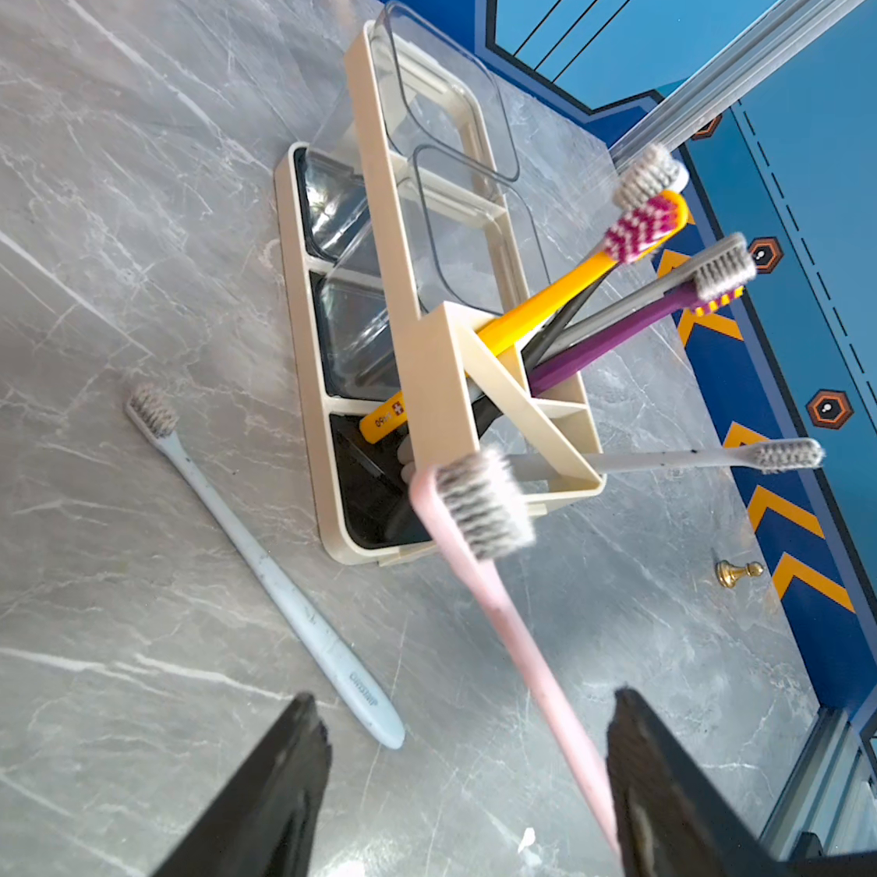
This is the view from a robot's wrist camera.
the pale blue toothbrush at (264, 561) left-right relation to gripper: left
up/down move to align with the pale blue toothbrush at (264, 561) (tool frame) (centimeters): down: 6
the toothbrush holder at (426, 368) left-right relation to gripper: left
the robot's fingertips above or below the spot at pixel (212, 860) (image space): above
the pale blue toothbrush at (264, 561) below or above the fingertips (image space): above
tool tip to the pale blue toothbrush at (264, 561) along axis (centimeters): 11
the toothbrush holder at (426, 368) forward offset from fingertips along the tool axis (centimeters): 13
